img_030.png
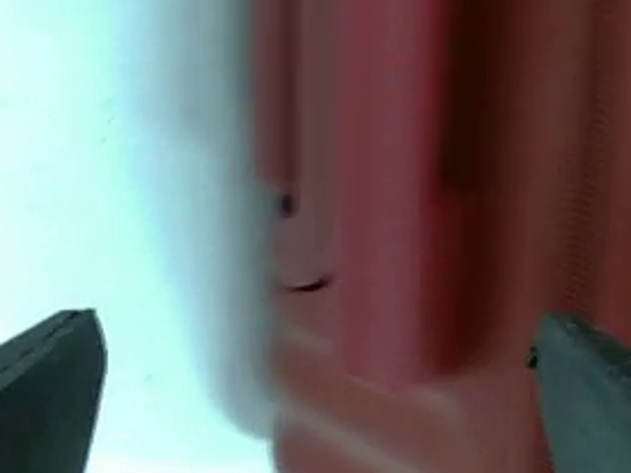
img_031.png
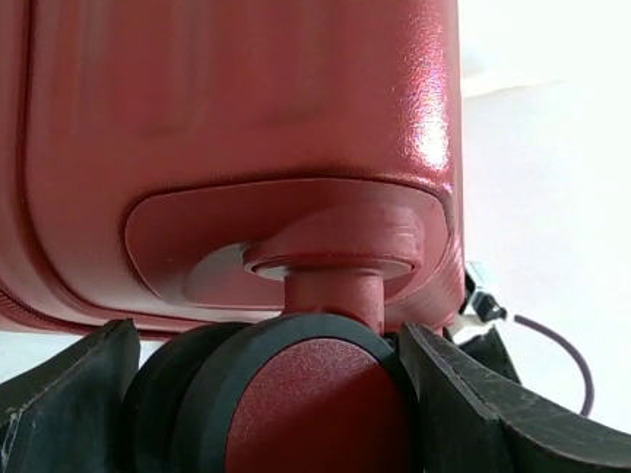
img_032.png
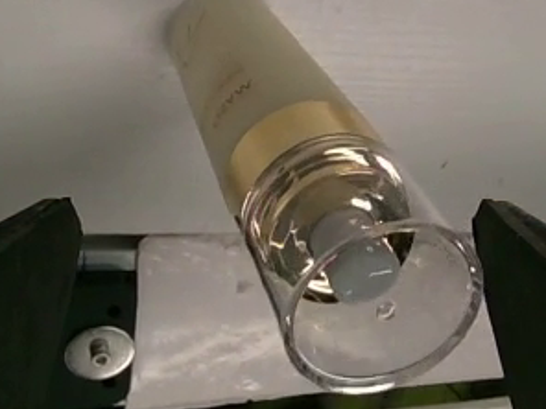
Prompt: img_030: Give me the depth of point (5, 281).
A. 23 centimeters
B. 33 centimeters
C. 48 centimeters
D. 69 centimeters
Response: A. 23 centimeters

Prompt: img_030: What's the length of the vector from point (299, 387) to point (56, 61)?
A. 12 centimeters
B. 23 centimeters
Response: A. 12 centimeters

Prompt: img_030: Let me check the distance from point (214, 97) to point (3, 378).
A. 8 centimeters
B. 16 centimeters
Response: B. 16 centimeters

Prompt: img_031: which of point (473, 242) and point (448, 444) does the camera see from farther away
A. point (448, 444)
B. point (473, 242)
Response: B. point (473, 242)

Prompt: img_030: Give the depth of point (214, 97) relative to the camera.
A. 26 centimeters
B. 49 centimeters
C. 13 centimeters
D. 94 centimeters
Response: A. 26 centimeters

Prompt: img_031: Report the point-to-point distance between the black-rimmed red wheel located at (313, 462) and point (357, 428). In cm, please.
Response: 1 centimeter.

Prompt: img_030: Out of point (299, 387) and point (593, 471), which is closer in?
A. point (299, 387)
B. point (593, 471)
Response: B. point (593, 471)

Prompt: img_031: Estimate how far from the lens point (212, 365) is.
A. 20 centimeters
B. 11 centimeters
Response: B. 11 centimeters

